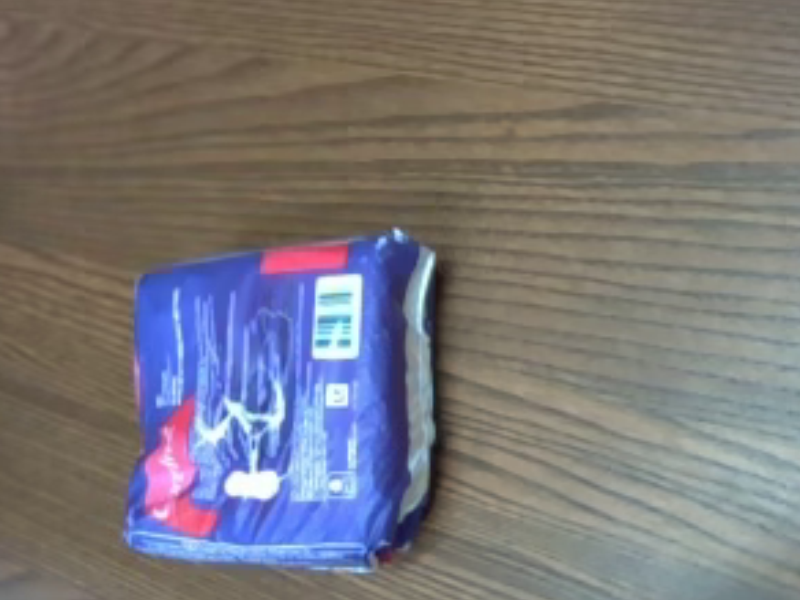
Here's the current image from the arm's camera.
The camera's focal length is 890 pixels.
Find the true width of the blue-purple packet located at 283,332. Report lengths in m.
0.121 metres.
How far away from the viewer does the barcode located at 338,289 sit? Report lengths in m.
0.339 metres.
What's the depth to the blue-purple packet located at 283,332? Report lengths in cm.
34.4 centimetres.
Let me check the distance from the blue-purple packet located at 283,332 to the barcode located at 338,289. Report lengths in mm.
28 millimetres.
